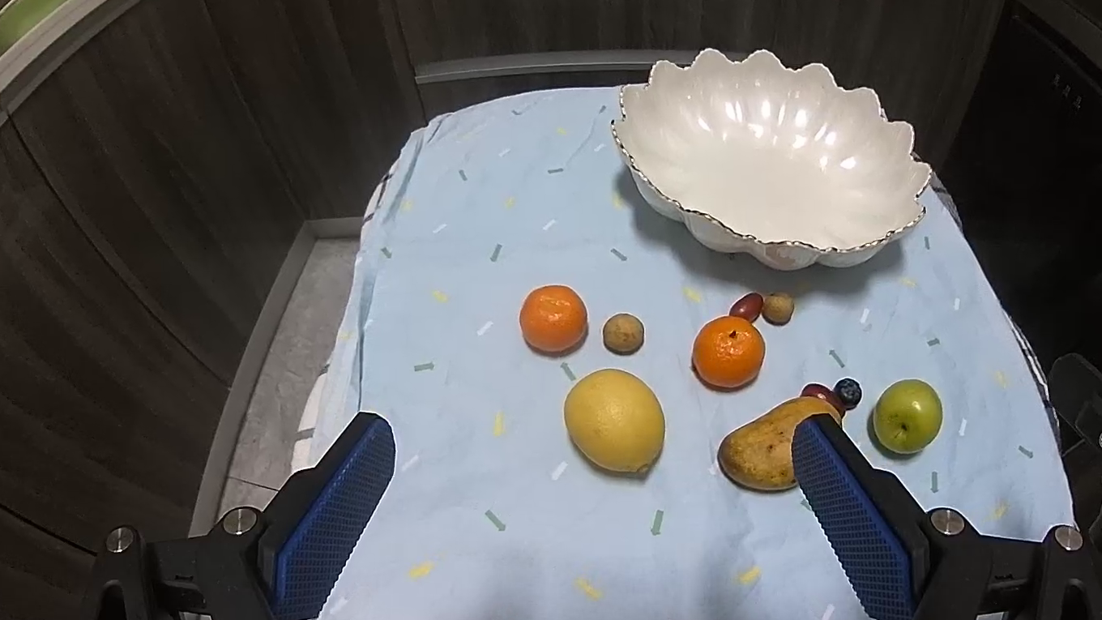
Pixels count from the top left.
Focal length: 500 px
Q1. With x counting up from the image's left edge, would assigning the green apple's x to the lemon by mistake give an x that is too large or too small?
A1. Too large

Q2. Would sliding the green apple rightward in the image start closing the horizontal gap to the lemon?
A2. No

Q3. Does hugging the right side of the frame give more or less clearance from the empty white scalloped bowl @ (770, 148) than hugging the left side?
A3. Less

Q4. If you stood behind the camera looking the way it points, which hand would be on the side of the mango: right or left?
A4. Right

Q5. Would the NumPy slice img[:, :img.shape[1] // 2] include the mango?
A5. No

Q6. Would the empty white scalloped bowl @ (770, 148) get closer to the centre if the camera's view shifted left?
A6. No

